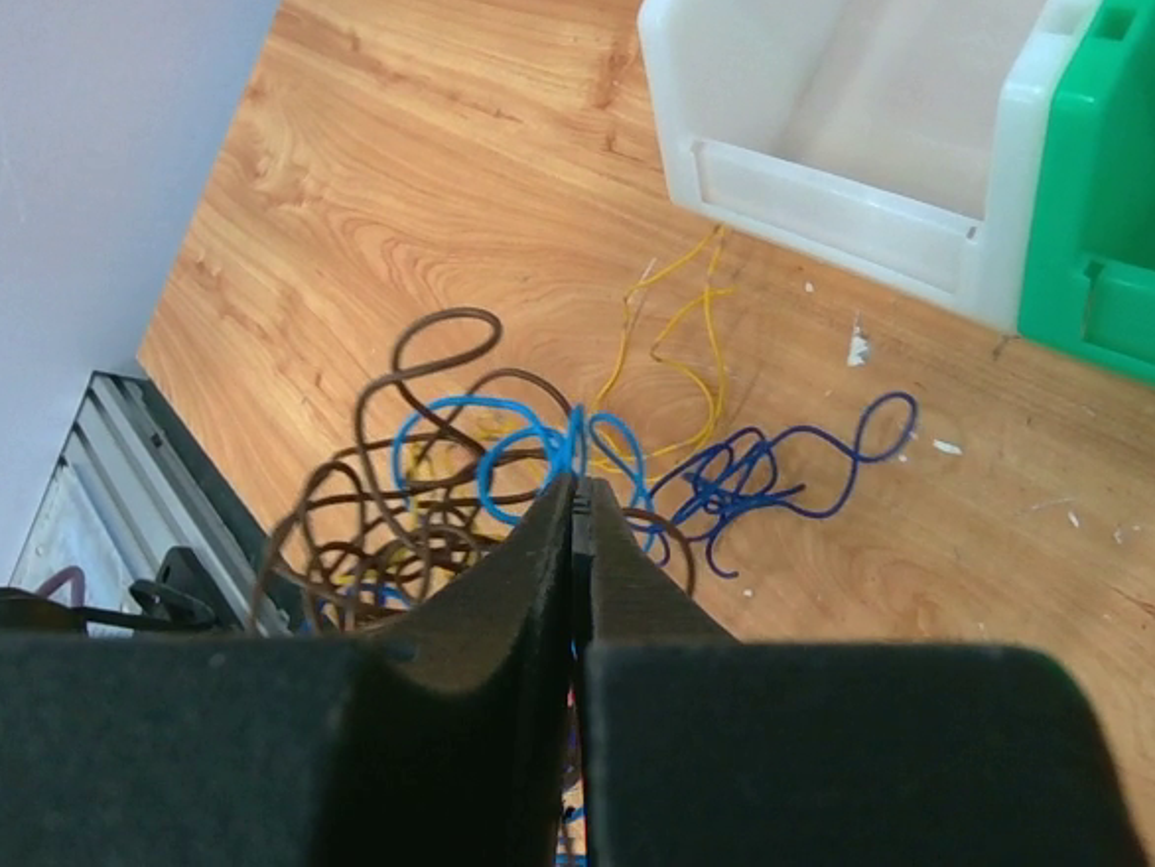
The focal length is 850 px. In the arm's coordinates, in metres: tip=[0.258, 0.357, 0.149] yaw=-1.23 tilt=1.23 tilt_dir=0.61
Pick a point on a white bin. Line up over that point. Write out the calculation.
White bin: at (858, 44)
Where the gripper would land: (869, 551)
Gap right in the picture ≈ 0.013 m
Gap up in the picture ≈ 0.167 m
Picture right, in the arm's axes = (cos(yaw), sin(yaw)) = (cos(-1.23), sin(-1.23)) = (0.334, -0.942)
Picture up, in the arm's axes = (-sin(yaw), cos(yaw)) = (0.942, 0.334)
Move = gap right × picture right + gap up × picture up = 0.013 × (0.334, -0.942) + 0.167 × (0.942, 0.334) = (0.162, 0.044) m
Goal = tip + move = (0.258, 0.357) + (0.162, 0.044) = (0.420, 0.401) m
Distance to move = √(0.162² + 0.044²) = 0.168 m
Lined up to begin with (within 0.02 m)? 0.168 ≥ 0.02, so no
